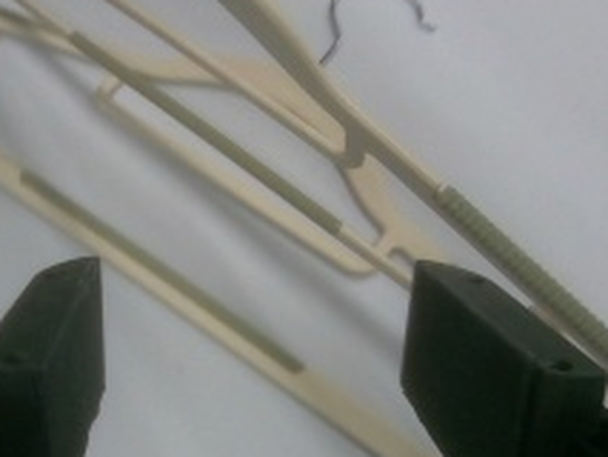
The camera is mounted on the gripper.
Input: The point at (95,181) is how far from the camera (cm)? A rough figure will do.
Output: 27 cm
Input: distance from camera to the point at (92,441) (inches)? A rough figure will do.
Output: 9 in
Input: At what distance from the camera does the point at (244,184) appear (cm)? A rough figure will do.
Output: 28 cm
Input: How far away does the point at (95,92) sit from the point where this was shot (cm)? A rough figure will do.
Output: 29 cm
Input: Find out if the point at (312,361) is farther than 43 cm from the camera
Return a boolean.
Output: false
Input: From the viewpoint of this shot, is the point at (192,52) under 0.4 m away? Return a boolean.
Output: true
